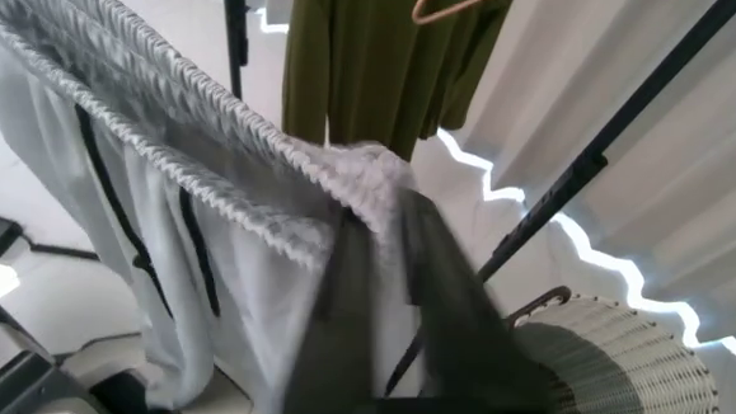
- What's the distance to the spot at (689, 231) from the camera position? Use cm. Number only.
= 119.3
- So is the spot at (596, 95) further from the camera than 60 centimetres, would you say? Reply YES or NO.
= YES.
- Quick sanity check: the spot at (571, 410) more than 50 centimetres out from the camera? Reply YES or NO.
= YES.
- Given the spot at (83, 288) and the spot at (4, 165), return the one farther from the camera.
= spot at (4, 165)
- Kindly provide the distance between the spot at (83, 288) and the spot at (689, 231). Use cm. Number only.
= 165.6
